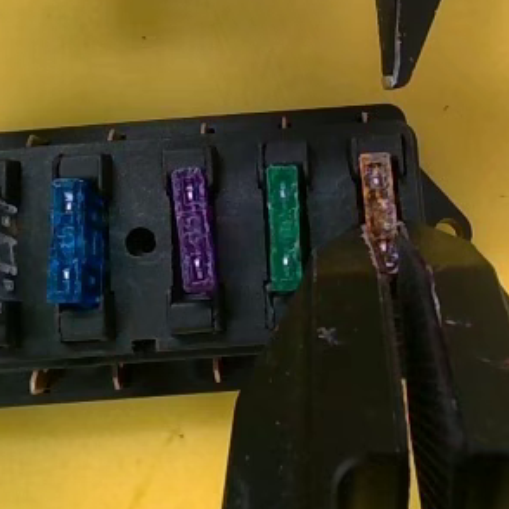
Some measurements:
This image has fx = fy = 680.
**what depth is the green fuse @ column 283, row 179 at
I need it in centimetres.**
11.4

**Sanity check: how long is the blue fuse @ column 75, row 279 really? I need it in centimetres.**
2.1

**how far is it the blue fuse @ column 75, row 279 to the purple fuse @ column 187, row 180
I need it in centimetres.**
2.4

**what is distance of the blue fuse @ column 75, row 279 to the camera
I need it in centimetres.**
11.0

